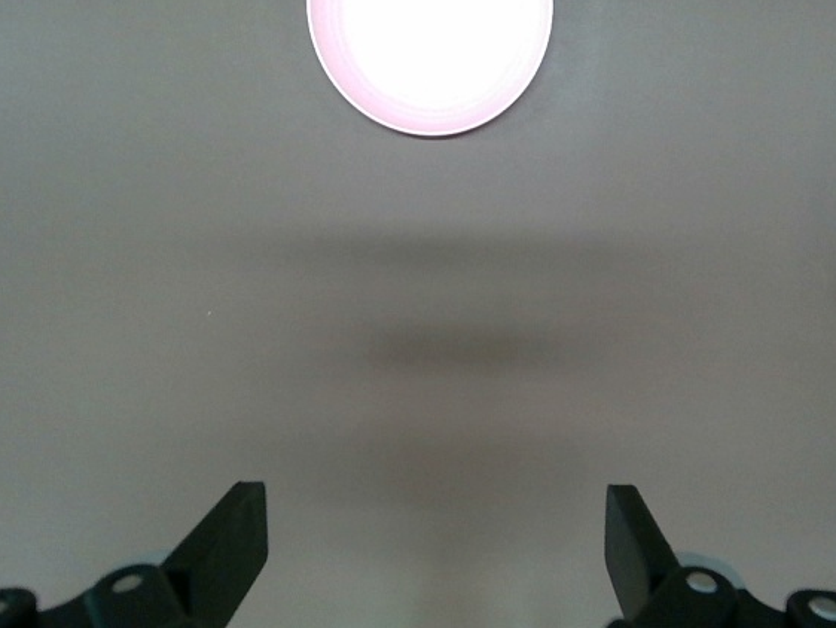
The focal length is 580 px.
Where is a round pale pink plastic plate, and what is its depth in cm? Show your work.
Location: (432, 3)
Endpoints: (310, 24), (551, 24)
Size in the image = 551 − 310 = 241 px
Actual size ≈ 19.5 cm
Depth = focal length × actual size ÷ size in the image = 580 × 19.5 ÷ 241 = 46.9 cm
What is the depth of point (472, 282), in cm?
54.1
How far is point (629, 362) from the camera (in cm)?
56.0
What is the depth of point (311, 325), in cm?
55.3
